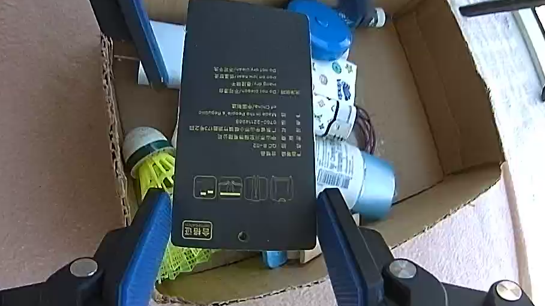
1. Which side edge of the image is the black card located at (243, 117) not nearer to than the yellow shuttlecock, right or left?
left
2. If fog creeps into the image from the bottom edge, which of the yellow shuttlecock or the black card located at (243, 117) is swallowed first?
the yellow shuttlecock
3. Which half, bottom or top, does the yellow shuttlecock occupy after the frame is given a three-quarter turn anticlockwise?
top
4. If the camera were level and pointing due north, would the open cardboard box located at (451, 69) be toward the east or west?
east
